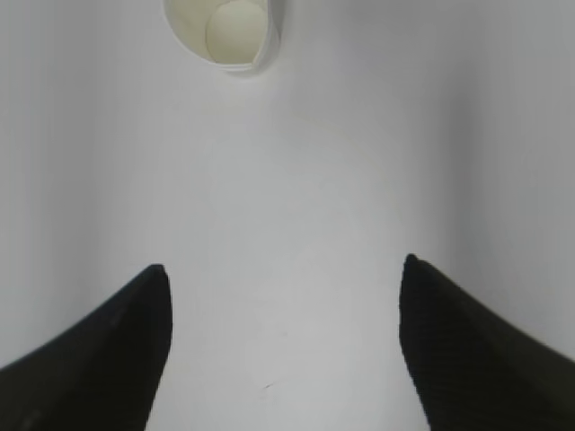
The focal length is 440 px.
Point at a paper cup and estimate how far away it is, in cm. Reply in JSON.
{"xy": [232, 35], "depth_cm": 35.5}
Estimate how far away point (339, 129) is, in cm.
35.1
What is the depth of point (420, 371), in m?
0.109
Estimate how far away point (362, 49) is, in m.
0.344
